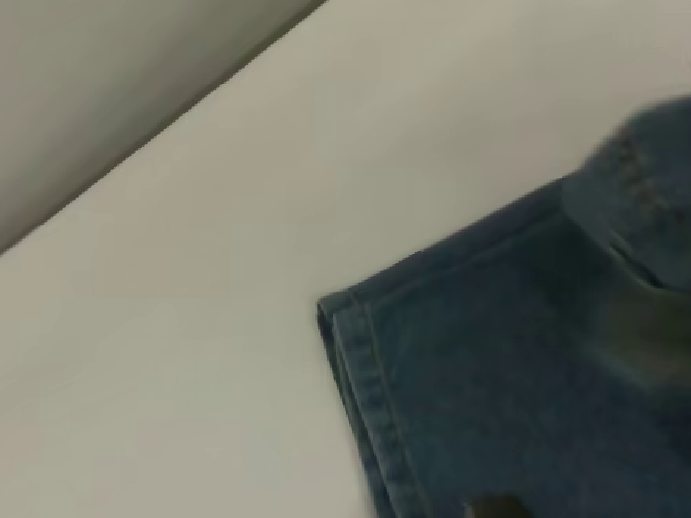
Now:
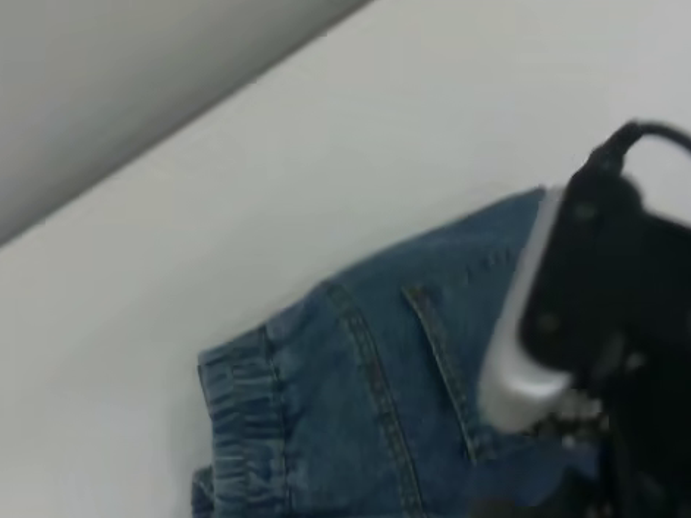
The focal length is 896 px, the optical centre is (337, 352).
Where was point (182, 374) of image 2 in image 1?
[282, 330]
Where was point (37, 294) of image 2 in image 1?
[107, 242]
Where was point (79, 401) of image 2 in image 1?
[165, 367]
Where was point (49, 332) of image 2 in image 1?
[124, 287]
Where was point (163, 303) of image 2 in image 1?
[253, 244]
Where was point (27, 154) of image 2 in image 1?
[79, 73]
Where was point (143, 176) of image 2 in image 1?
[217, 89]
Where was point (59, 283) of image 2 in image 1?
[130, 228]
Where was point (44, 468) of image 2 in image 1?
[132, 448]
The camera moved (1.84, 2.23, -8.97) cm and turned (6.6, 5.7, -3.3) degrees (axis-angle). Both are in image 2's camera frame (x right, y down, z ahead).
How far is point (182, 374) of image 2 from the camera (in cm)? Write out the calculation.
In image 1: (282, 330)
Lens distortion: small
Corrected for the turn = (282, 330) rotated by (-6.6, -5.7, 3.3) degrees = (190, 428)
Shift in y = 428 - 374 = 54 px
Pixels from centre = 428 - 352 = 76 px
Depth = (focal length * move down - pixels from centre * move ahead) / shift = (896 * 2.23 - 76 * (-8.97)) / 54 = (1998.08 - (-681.72)) / 54 = 2679.8 / 54 = 49.6 cm
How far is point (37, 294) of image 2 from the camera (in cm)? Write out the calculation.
In image 1: (107, 242)
Lens distortion: small
Corrected for the turn = (107, 242) rotated by (-6.6, -5.7, 3.3) degrees = (16, 328)
Shift in y = 328 - 294 = 34 px
Pixels from centre = 328 - 352 = -24 px
Depth = (focal length * move down - pixels from centre * move ahead) / shift = (896 * 2.23 - (-24) * (-8.97)) / 34 = (1998.08 - 215.28) / 34 = 1782.8 / 34 = 52.4 cm
